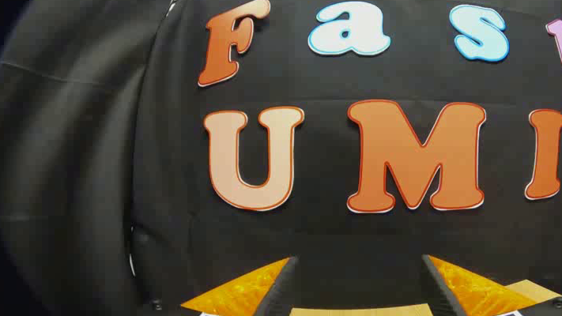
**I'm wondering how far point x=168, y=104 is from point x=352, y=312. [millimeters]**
959

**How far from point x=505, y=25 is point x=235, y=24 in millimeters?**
913

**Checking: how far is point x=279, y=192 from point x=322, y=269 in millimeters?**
283

